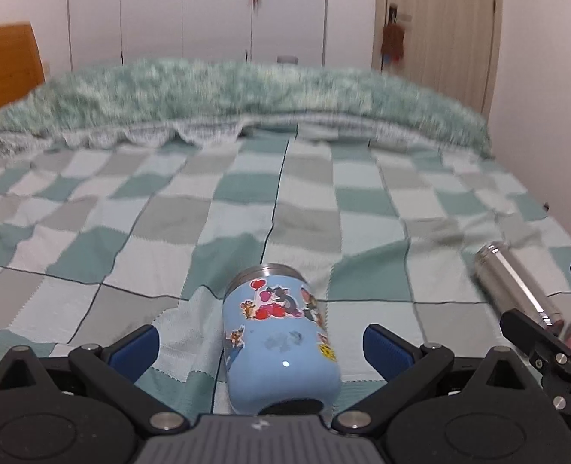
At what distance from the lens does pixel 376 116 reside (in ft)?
2.577

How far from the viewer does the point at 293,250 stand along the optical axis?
1.331ft

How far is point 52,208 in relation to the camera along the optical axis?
470 mm

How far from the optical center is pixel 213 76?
864 mm

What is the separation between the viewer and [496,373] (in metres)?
0.079

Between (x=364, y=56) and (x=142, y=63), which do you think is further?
(x=364, y=56)

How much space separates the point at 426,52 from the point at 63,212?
210.3 centimetres

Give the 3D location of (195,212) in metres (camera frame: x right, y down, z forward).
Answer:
(-0.134, -0.031, 0.467)

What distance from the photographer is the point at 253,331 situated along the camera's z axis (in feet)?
0.696

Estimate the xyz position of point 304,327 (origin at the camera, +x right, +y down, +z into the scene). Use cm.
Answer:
(1.3, 6.5, 21.4)

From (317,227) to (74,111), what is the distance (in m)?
0.875

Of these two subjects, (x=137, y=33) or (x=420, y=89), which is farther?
(x=137, y=33)

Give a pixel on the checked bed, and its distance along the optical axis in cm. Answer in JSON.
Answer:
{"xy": [160, 227], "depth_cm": 42.9}

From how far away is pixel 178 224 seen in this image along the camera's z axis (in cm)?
43.9

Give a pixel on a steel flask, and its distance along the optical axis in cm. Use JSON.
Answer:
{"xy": [514, 285], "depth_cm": 30.6}

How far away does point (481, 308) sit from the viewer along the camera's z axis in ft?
1.091

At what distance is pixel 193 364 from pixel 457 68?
227.1 cm

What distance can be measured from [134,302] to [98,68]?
3.456ft

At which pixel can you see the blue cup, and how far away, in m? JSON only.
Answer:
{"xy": [278, 343], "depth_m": 0.200}

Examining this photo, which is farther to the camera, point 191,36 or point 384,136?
point 191,36
